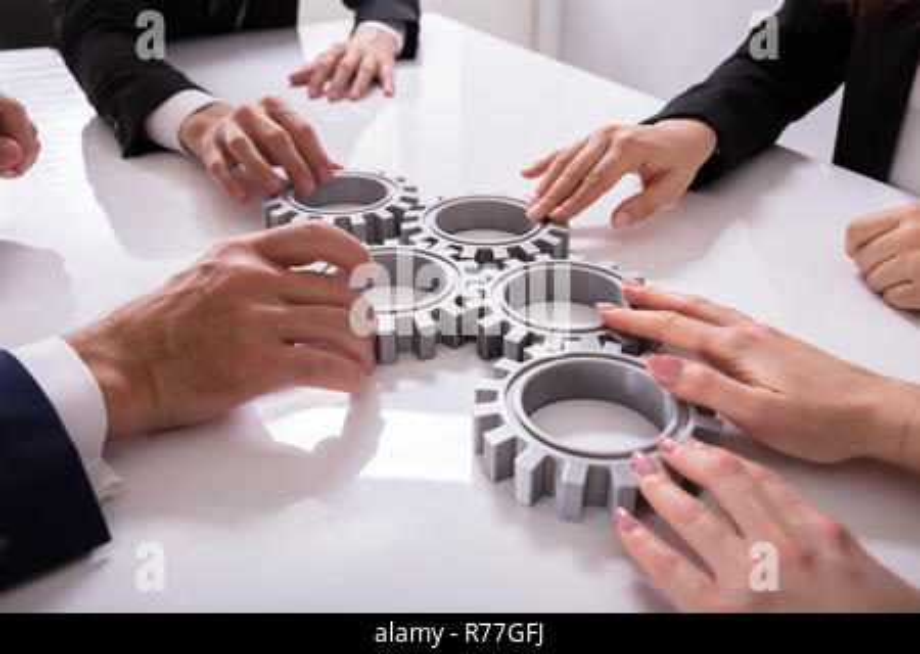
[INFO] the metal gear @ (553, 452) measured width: 135 mm
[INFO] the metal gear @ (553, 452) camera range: 672 mm
